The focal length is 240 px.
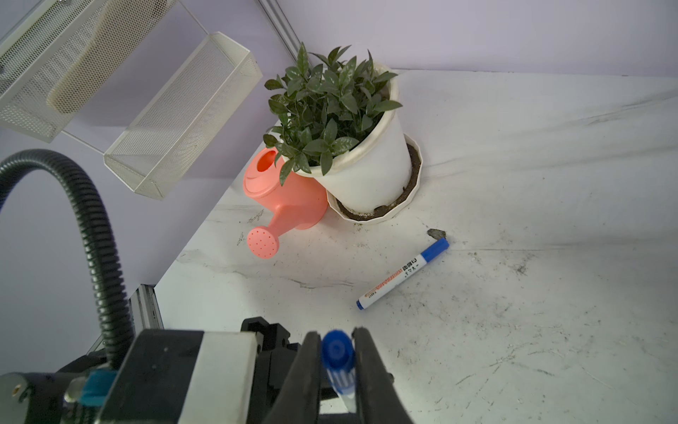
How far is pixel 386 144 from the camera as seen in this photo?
0.906 ft

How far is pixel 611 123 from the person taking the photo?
0.884 feet

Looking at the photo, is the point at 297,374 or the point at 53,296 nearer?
the point at 297,374

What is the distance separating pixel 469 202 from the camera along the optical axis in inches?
12.20

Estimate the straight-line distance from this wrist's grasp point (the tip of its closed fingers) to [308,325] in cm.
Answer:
27.6

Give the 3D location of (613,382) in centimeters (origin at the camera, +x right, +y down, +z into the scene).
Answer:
(22.7, 13.3, 19.4)

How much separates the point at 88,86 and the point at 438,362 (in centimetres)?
58.6

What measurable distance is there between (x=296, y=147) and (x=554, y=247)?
0.292 metres

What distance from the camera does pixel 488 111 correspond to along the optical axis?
352 millimetres

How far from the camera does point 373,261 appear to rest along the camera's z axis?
34.0 cm

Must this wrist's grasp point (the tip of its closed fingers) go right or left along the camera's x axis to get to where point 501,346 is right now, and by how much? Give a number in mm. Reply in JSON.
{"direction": "right", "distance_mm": 165}

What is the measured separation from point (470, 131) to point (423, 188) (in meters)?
0.105

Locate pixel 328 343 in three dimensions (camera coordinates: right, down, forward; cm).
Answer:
(-0.2, 4.7, 8.7)

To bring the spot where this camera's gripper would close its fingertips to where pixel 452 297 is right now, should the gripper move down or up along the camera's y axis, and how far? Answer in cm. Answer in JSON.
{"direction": "down", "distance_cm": 4.6}

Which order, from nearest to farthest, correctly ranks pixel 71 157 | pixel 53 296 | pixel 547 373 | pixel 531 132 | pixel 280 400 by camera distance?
pixel 280 400 → pixel 547 373 → pixel 531 132 → pixel 71 157 → pixel 53 296

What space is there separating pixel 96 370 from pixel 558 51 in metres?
0.507

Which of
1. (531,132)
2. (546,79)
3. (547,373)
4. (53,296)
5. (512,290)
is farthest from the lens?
(53,296)

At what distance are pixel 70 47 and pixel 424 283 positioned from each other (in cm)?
54.7

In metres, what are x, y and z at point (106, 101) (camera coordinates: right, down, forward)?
(-0.439, -0.189, 0.456)

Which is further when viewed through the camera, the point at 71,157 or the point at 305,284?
the point at 71,157

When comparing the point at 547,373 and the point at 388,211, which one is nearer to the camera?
the point at 547,373

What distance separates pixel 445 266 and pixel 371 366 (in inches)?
9.95

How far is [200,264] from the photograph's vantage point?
1.786ft

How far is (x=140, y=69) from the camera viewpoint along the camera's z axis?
47.1 centimetres

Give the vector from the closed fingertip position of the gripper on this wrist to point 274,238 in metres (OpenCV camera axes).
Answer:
(-0.076, -0.014, 0.201)

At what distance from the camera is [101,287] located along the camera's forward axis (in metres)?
0.104

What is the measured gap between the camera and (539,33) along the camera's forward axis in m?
0.306
